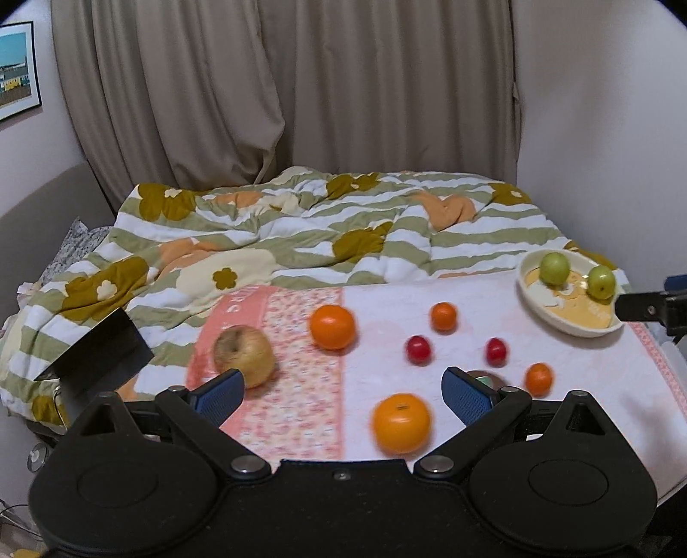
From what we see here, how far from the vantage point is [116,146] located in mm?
1165

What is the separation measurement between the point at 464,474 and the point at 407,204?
1.051 meters

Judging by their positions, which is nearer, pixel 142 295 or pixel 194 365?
pixel 194 365

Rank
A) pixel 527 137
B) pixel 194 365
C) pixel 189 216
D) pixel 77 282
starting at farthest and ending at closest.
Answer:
pixel 527 137 > pixel 189 216 > pixel 77 282 > pixel 194 365

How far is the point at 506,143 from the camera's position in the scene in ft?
4.149

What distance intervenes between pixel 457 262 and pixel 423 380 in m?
0.556

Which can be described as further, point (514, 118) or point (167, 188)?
point (514, 118)

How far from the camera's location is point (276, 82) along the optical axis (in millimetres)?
1138

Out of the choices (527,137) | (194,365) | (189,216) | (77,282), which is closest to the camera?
(194,365)

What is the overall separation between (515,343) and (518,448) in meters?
0.356

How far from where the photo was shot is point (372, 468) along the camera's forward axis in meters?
0.062

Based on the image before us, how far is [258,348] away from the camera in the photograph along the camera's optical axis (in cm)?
33.3

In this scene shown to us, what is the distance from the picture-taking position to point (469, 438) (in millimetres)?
71

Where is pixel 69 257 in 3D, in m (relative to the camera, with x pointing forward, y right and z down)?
(0.910, -1.075, -0.165)

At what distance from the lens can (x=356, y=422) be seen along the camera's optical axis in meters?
0.314

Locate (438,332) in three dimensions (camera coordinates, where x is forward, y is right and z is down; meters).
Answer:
(0.398, 0.121, 0.042)

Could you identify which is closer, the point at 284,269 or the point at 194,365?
the point at 194,365

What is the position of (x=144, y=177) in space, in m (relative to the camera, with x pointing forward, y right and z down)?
(1.292, -0.992, -0.611)

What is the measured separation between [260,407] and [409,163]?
4.661 feet

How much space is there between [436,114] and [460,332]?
4.273 feet

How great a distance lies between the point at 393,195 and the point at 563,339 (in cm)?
89.7

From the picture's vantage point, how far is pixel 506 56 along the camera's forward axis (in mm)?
999

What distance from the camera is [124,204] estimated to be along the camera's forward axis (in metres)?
0.963
